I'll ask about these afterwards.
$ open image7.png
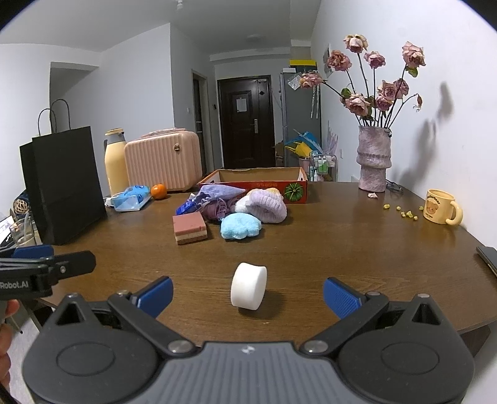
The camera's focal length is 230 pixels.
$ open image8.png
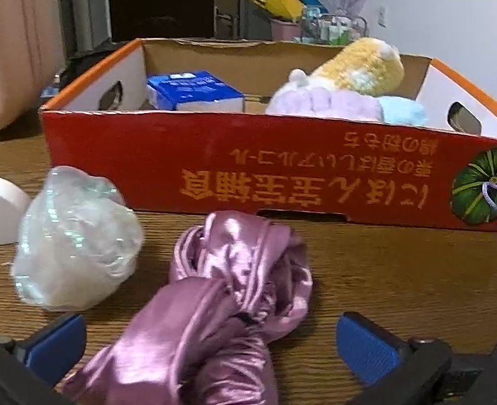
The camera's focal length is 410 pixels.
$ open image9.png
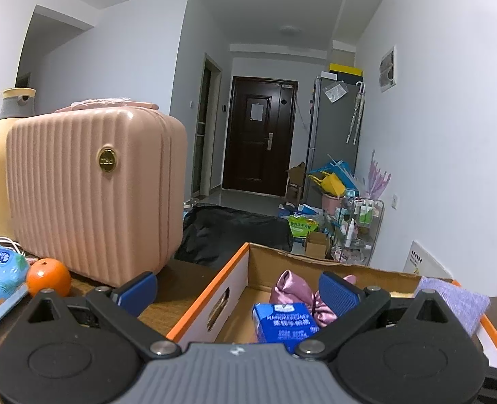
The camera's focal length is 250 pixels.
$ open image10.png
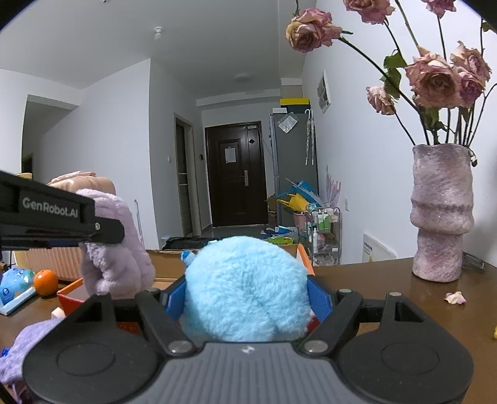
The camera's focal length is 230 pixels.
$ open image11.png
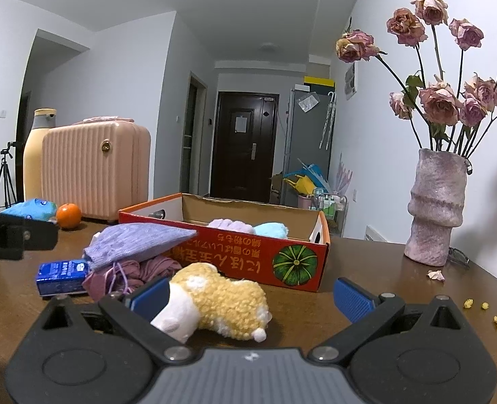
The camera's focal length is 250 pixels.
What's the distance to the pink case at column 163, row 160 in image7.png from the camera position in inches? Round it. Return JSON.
{"result_in": 33}
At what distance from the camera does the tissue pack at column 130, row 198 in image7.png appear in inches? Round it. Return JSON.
{"result_in": 28}
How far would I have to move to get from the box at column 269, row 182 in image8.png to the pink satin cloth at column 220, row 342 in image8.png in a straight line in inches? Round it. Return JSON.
{"result_in": 5}
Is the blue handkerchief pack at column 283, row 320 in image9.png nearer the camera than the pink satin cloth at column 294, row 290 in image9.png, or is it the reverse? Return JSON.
{"result": "blue handkerchief pack"}
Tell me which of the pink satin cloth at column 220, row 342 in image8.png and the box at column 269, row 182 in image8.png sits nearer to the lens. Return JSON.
{"result": "pink satin cloth"}
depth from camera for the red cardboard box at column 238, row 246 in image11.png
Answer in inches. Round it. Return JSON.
{"result_in": 13}
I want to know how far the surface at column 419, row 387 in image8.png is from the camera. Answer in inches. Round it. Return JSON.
{"result_in": 3}
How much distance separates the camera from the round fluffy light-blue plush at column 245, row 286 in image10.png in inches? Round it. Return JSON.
{"result_in": 5}
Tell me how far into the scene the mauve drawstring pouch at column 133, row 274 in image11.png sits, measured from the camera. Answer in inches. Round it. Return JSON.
{"result_in": 10}
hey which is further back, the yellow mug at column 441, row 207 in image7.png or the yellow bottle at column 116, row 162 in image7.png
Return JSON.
{"result": "yellow bottle"}
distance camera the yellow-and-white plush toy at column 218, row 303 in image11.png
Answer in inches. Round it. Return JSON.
{"result_in": 8}
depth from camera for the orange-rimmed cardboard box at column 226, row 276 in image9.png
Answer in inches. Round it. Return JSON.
{"result_in": 11}
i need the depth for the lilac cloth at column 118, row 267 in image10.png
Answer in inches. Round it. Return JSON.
{"result_in": 6}
